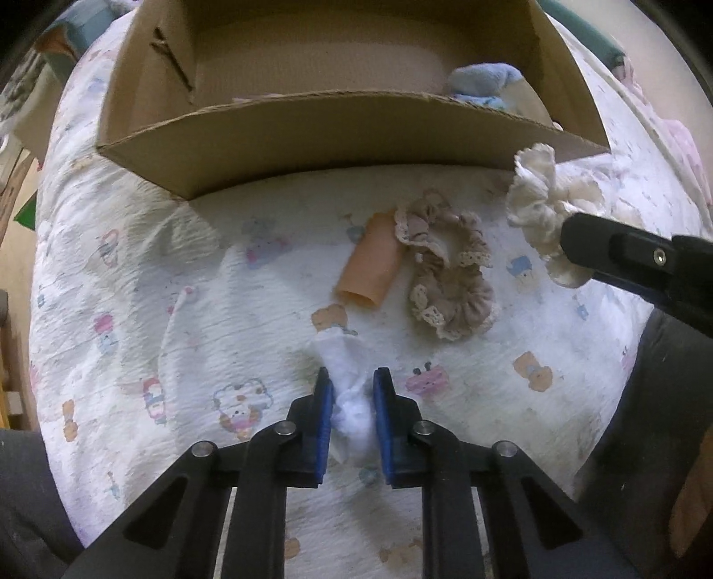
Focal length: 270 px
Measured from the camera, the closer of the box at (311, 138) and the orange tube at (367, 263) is the box.
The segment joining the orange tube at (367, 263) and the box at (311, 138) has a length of 0.066 m.
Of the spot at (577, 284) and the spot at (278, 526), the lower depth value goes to the spot at (278, 526).
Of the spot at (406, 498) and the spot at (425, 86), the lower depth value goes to the spot at (406, 498).
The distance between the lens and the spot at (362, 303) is 0.138 m.
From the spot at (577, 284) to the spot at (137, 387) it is 0.216 m.
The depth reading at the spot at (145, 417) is 0.109 m.
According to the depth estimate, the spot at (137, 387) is 0.114 m from the camera.
